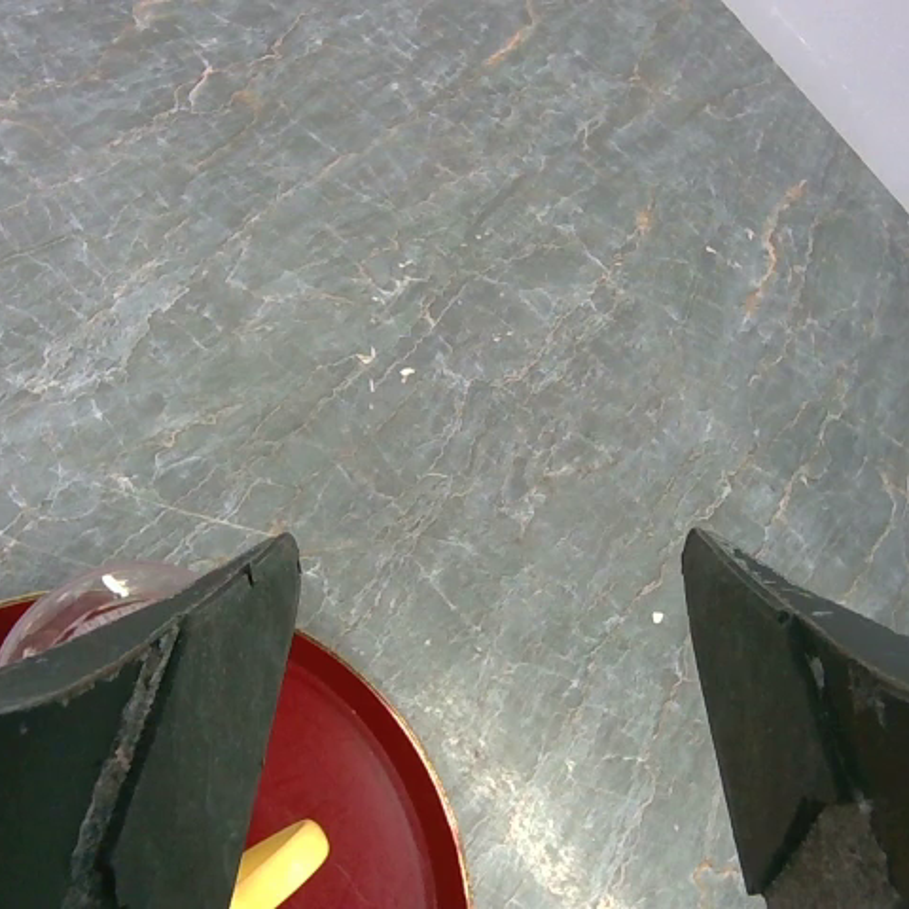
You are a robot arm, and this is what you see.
Q1. State the lateral offset of the yellow handle @ (285, 860) with respect to the gripper tips. I need it in cm.
A1. 6.9 left

Q2. depth from camera for the yellow handle @ (285, 860)
I need it in cm. Number only.
A2. 24.2

